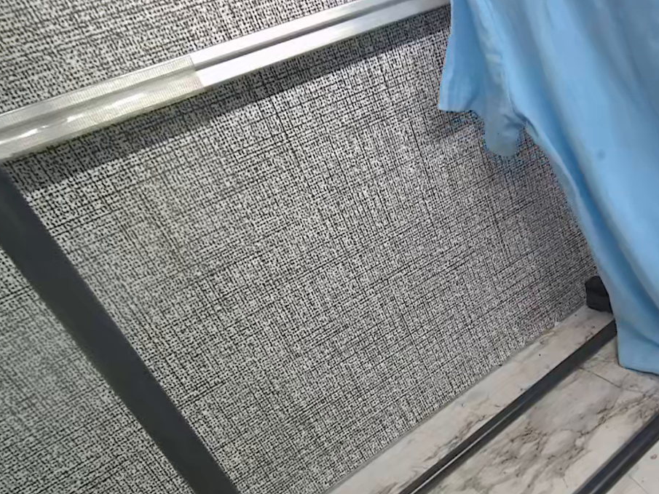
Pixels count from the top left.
distance camera the point at (385, 374)
The depth is 26.4in.

Camera distance of the point at (117, 181)?
22.6in, roughly.

Is it the case that the point at (469, 451) lies farther from the camera than the point at (316, 415)? Yes or no?
no

Work out how far the point at (203, 137) is from the camera's viewpoint.
Roughly 23.2in from the viewpoint.

Distance, the point at (419, 281) to the point at (203, 137)?
Just about 12.0in.

Between the point at (460, 472) and the point at (419, 281), what's closest to the camera?
The point at (460, 472) is nearer.

The point at (316, 415) to the point at (460, 472), how far?
About 8.3in.

